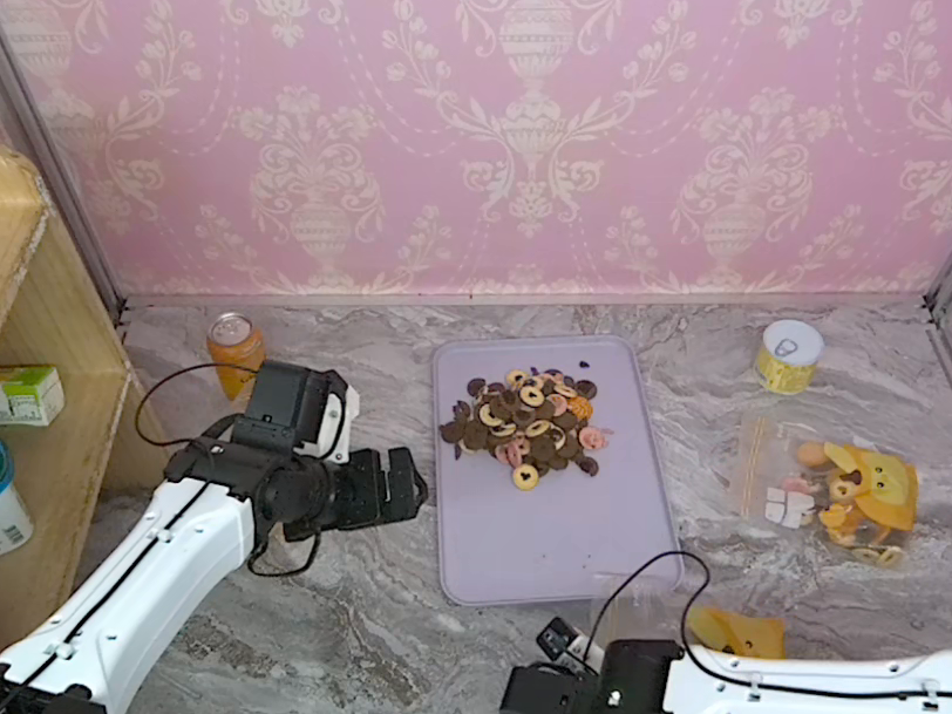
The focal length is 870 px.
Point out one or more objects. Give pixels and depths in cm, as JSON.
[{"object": "green white carton box", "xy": [26, 395], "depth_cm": 79.1}, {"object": "yellow tin can", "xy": [788, 353], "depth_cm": 109.9}]
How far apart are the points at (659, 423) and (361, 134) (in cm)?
51.2
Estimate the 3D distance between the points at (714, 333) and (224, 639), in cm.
73.8
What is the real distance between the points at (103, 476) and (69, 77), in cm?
49.4
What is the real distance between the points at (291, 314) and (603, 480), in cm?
49.7
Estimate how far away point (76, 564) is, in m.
0.746
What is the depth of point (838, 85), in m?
1.004
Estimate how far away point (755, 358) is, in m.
1.141
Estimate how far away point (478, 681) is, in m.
0.891
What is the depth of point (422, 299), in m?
1.253
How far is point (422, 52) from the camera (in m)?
0.974
